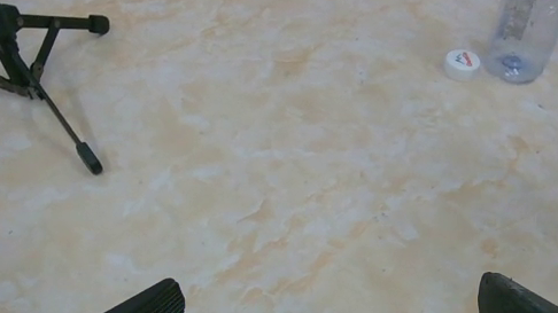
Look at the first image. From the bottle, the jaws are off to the left as seen in the photo.
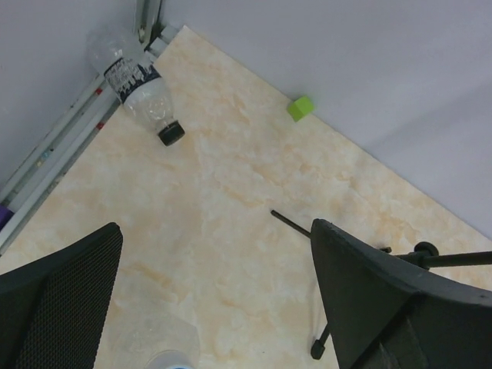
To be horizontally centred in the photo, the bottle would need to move right.
